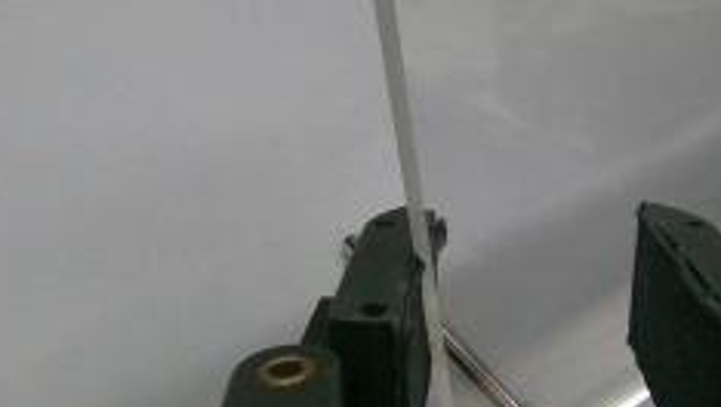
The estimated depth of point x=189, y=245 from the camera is 17 centimetres.
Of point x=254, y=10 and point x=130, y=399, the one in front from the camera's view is point x=130, y=399.
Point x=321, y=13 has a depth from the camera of 22 centimetres.
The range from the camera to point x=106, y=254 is 16 centimetres.
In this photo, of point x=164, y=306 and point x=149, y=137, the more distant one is point x=149, y=137.
